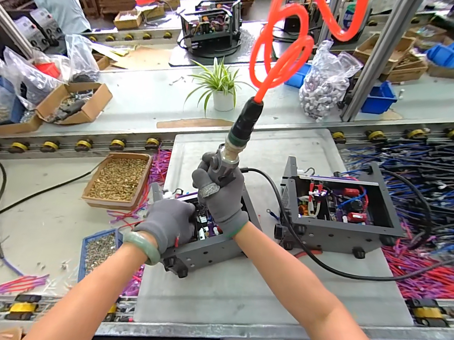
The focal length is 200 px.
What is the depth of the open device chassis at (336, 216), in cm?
45.7
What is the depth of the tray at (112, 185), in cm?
73.9
